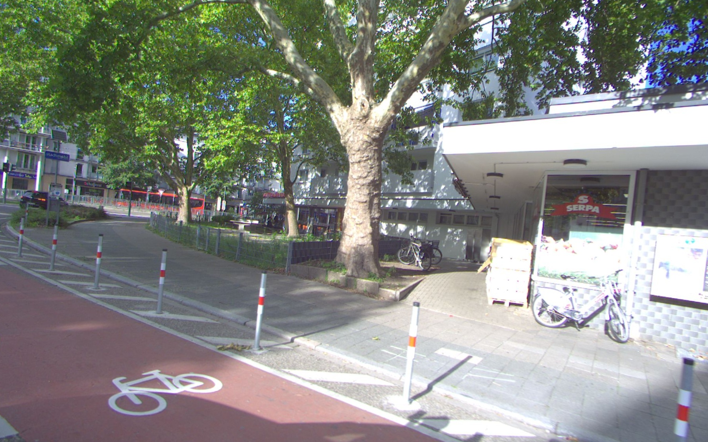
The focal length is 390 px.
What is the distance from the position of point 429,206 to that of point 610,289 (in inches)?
613

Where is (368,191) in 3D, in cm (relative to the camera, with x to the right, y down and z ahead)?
(33, -65, 900)

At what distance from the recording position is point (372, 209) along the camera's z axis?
9.22 meters

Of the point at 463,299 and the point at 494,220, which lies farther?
the point at 494,220

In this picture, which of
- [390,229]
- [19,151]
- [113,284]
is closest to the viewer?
[113,284]

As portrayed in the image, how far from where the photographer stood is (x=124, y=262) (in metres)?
9.87

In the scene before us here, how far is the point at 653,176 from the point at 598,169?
855 mm

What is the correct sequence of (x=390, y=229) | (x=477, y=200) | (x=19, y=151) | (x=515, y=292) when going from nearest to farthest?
(x=515, y=292) < (x=477, y=200) < (x=390, y=229) < (x=19, y=151)

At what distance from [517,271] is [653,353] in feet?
8.97

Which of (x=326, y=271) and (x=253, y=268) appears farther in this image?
(x=253, y=268)

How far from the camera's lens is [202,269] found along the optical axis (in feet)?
32.7

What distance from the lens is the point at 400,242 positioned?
21450 millimetres

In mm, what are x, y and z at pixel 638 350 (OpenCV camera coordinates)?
(4587, 2004, 6081)

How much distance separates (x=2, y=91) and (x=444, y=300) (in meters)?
29.5

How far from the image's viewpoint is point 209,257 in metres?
12.2

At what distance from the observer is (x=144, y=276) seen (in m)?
8.35

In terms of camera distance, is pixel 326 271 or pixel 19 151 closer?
pixel 326 271

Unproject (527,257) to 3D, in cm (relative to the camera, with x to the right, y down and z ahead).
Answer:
(371, 74, 816)

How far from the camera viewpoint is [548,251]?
25.8ft

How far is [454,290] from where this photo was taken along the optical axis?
9636 millimetres

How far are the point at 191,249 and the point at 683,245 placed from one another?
1379 cm

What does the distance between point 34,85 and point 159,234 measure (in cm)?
1467

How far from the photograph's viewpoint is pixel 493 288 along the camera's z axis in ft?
27.7
